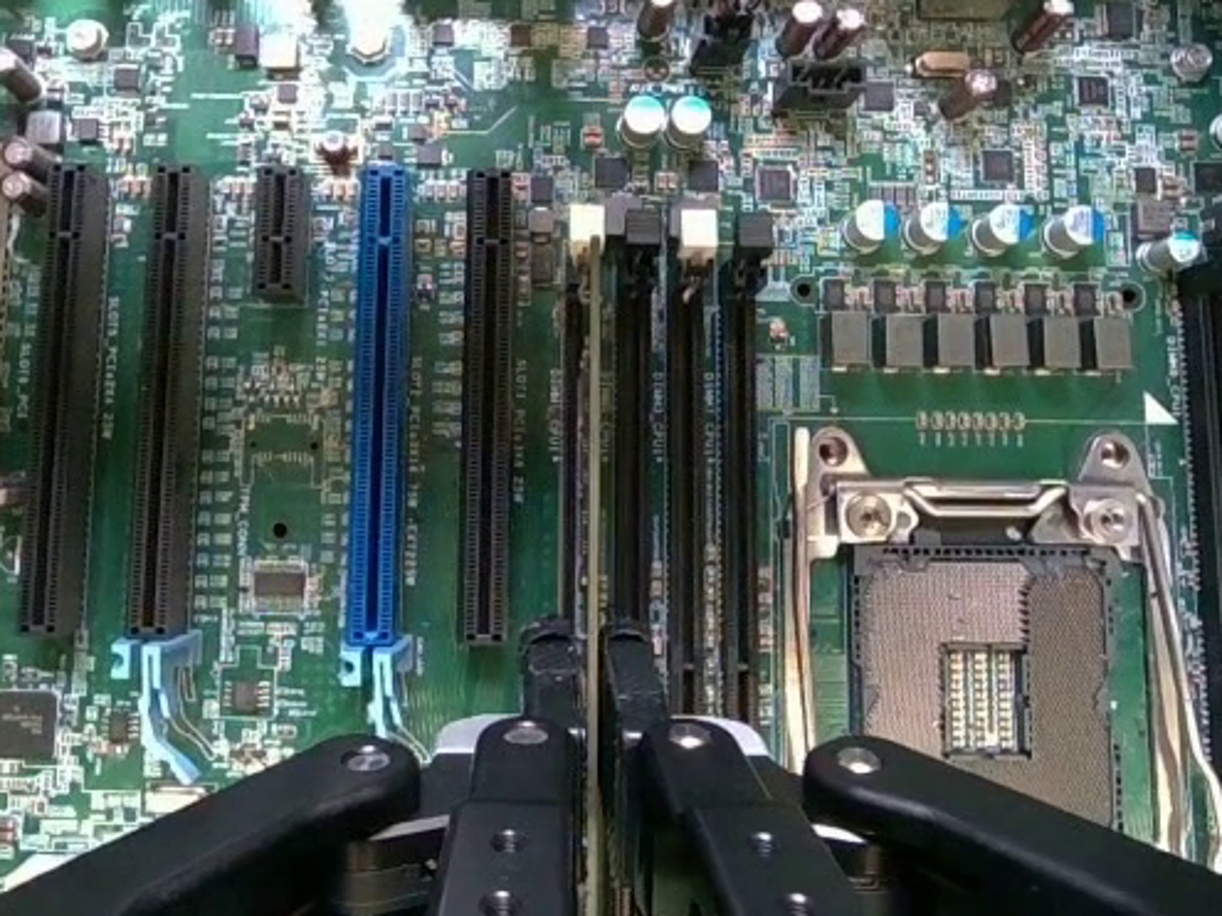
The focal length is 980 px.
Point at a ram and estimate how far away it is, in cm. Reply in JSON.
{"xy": [586, 428], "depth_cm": 18.7}
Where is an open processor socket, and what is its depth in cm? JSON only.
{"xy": [981, 650], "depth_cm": 18.4}
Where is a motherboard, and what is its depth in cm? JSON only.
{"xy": [287, 527], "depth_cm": 18.8}
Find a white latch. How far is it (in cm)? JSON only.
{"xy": [586, 223], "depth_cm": 17.7}
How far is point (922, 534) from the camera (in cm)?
18.5
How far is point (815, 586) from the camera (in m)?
0.186
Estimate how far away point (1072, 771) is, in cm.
18.2
